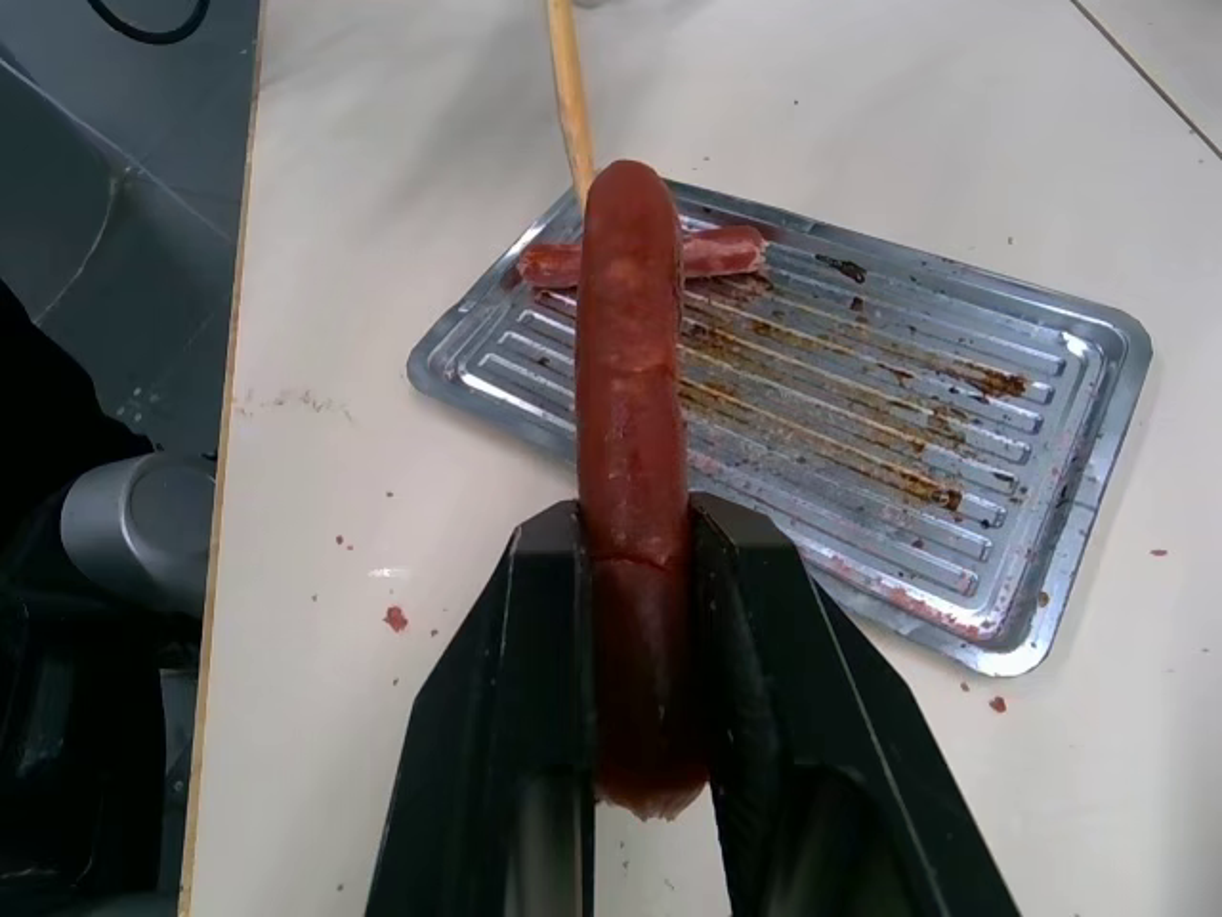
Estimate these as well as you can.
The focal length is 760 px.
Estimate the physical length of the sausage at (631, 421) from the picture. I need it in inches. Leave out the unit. 3.3
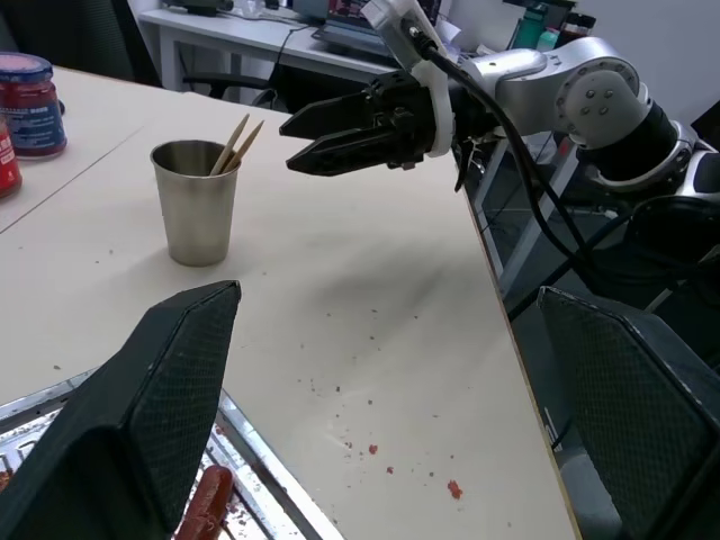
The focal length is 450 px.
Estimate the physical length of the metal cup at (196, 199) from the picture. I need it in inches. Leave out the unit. 3.9
